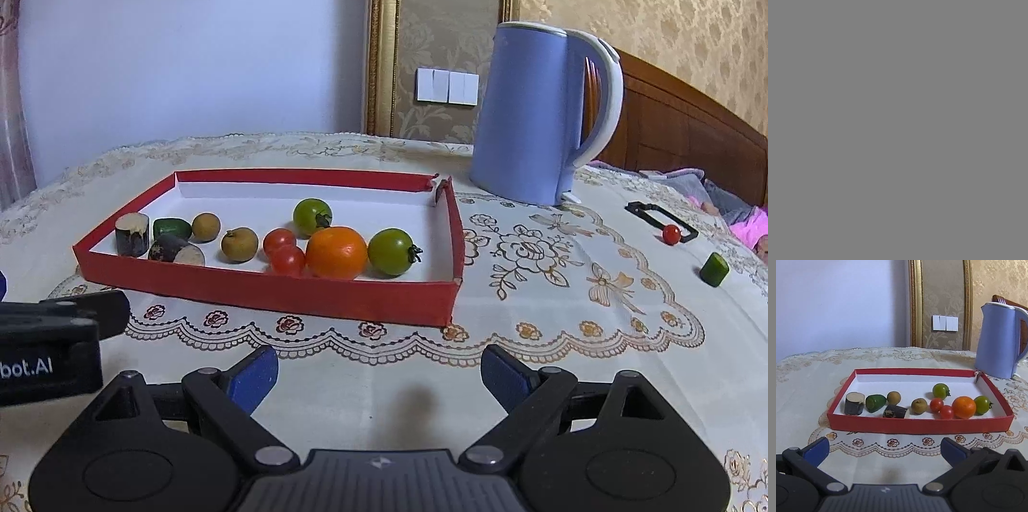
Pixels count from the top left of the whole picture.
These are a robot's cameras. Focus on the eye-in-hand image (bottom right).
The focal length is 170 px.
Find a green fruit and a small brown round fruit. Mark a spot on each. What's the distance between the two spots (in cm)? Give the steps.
Green fruit: pixel (875, 403), depth ≈ 30.1 cm
Small brown round fruit: pixel (894, 397), depth ≈ 31.0 cm
Offset across the image ≈ 3.4 cm
Depth offset = 31.0 - 30.1 = 0.9 cm
Distance = √(offset across the image² + depth offset²) = √(3.4² + 0.9²) = 3.5 cm
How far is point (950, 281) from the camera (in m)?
0.77
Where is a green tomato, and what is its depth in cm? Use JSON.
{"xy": [983, 404], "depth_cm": 27.2}
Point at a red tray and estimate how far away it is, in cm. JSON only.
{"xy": [919, 425], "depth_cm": 24.1}
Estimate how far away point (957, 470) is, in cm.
7.0
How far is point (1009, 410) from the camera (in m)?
0.24
